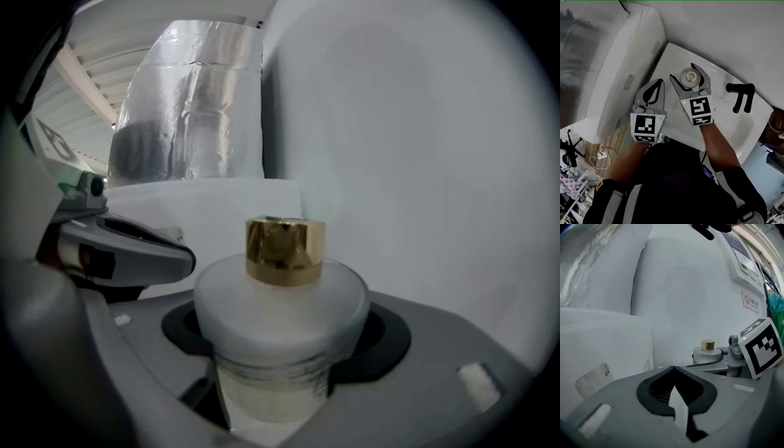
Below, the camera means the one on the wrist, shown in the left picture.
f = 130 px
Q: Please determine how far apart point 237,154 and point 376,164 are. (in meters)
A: 0.254 m
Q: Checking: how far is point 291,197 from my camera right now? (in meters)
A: 0.256 m
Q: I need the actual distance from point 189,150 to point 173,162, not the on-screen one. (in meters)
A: 0.040 m
